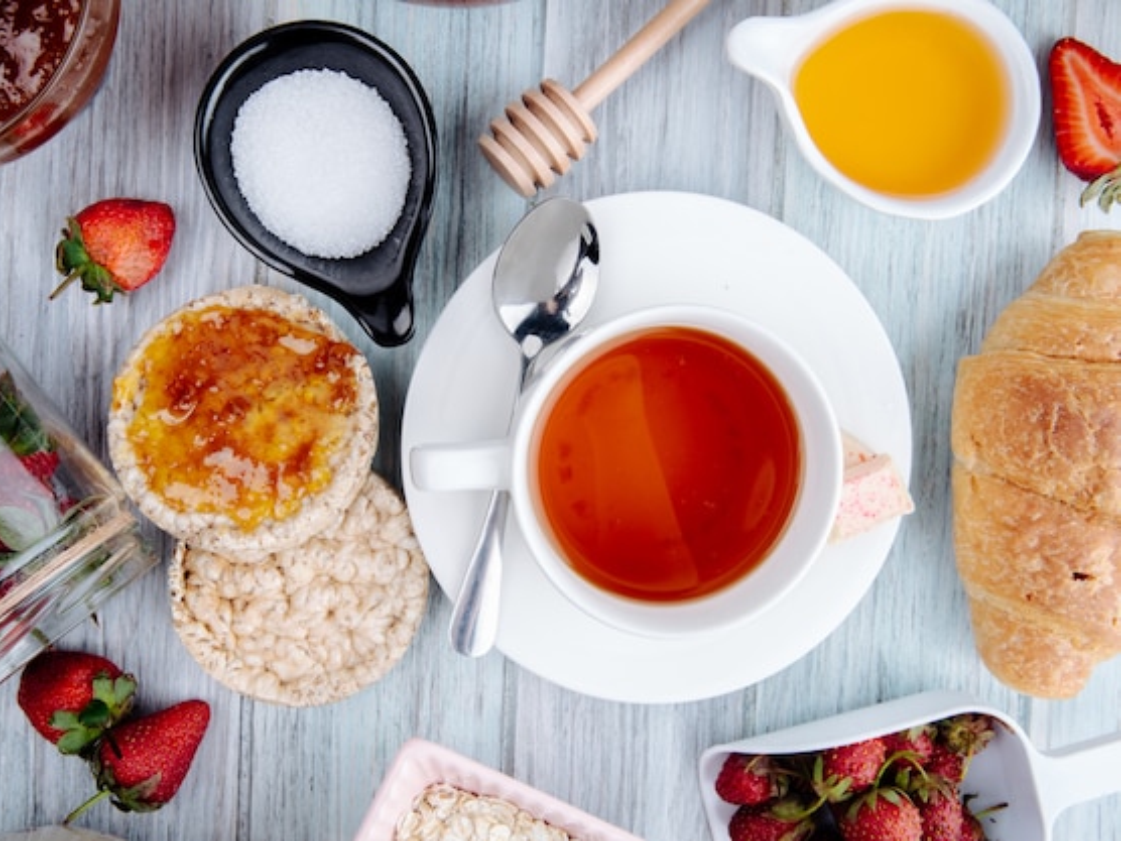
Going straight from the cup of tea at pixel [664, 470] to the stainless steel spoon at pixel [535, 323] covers 59 mm.
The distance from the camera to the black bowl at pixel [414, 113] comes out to 540 mm.
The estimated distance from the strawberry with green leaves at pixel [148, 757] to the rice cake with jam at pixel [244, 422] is 111 mm.
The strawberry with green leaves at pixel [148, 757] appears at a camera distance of 562 mm.
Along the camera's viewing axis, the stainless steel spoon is 529 mm out.
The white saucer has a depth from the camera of 533 mm.
